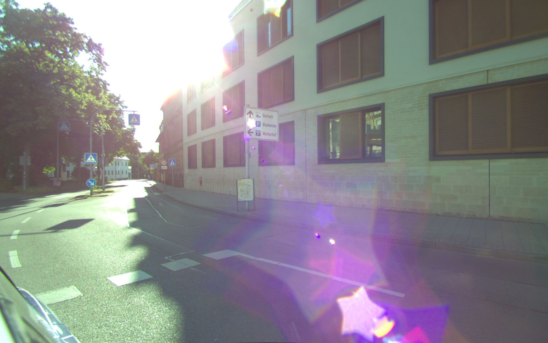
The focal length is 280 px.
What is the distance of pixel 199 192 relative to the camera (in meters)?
24.0

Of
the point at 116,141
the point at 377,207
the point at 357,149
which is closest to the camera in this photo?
the point at 377,207

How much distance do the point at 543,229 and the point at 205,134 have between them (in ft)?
65.7

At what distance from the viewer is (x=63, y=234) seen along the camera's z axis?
774cm

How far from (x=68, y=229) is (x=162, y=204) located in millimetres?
7940

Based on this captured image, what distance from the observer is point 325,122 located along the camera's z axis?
12.5m

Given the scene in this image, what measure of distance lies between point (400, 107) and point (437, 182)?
8.93 feet

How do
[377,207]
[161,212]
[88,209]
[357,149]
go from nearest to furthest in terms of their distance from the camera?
[377,207]
[357,149]
[161,212]
[88,209]

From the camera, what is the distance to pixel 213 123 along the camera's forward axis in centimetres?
2178

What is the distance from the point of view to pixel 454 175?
860cm

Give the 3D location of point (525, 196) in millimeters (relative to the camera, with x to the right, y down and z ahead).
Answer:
(6704, 669, 7475)

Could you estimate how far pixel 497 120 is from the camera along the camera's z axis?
7989 millimetres

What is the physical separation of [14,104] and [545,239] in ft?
99.6

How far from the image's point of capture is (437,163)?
893cm

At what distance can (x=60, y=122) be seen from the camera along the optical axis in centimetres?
2656

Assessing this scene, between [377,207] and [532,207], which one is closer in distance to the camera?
[532,207]

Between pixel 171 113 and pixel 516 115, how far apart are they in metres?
36.1

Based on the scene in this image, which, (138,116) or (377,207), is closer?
(377,207)

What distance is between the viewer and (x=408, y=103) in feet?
31.2

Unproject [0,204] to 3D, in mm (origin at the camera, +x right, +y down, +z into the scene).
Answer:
(-15467, 1915, 16379)

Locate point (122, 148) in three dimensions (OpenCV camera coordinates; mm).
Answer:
(-27342, -3979, 52777)

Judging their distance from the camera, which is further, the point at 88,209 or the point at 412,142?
the point at 88,209

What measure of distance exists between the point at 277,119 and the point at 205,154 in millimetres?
12675
